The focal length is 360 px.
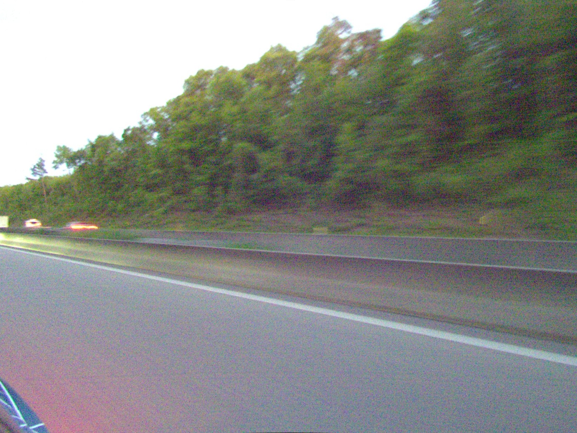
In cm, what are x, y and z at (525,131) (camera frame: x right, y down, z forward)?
(2161, -751, 3249)

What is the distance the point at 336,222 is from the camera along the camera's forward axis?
36.9 meters

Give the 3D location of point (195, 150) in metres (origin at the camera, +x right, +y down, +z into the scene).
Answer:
(-15.61, -10.81, 60.97)

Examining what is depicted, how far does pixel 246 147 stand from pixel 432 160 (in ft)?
77.6

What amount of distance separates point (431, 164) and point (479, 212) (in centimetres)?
1283

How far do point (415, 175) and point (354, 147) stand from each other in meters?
7.67

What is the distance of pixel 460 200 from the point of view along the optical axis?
31489 millimetres

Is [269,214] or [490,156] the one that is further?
[269,214]

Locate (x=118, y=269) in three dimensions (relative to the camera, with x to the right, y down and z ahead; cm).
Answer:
(-552, 165, 1171)

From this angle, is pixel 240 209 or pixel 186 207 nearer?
pixel 240 209

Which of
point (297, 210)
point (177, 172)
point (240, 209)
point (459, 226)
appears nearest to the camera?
point (459, 226)

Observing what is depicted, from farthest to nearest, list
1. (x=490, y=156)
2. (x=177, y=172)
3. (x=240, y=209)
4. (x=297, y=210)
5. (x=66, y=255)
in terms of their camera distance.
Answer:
(x=177, y=172), (x=240, y=209), (x=297, y=210), (x=490, y=156), (x=66, y=255)

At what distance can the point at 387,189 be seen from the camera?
3501 cm

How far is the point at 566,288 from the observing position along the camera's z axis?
4.42m

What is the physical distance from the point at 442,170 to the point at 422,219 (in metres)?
9.05

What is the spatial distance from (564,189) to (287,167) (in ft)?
92.4

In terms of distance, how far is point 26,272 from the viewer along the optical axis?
11110 millimetres

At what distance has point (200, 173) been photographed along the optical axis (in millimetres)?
61842

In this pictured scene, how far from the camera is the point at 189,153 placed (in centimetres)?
6351

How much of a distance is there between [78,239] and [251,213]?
33160 millimetres

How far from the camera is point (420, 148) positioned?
36564mm

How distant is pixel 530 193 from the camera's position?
88.5 feet

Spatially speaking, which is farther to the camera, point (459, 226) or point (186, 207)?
point (186, 207)
